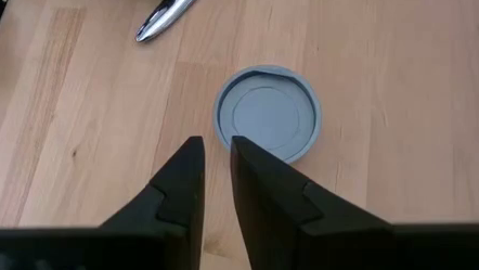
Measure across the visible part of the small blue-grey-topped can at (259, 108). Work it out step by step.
Physical size: about 6.3 cm
Edge pixels: (217, 98), (320, 124)
Size in pixels = sqrt((320 - 217)^2 + (124 - 98)^2) = 106 px
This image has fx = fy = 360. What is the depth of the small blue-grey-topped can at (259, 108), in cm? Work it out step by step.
Distance = focal length * physical size / size in pixels = 360 * 6.3 / 106 = 21.4 cm
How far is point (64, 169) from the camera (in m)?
0.270
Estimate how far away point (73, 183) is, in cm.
26.5
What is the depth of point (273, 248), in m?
0.071
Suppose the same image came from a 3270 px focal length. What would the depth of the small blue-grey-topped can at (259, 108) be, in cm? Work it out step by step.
Distance = focal length * physical size / size in pixels = 3270 * 6.3 / 106 = 194.3 cm
